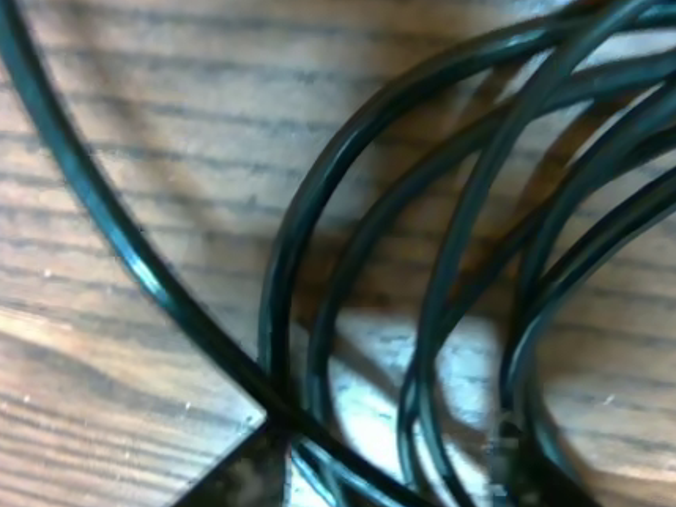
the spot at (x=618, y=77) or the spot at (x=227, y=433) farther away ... The spot at (x=227, y=433)
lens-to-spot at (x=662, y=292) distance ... 85 millimetres
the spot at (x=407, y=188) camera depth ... 85 millimetres
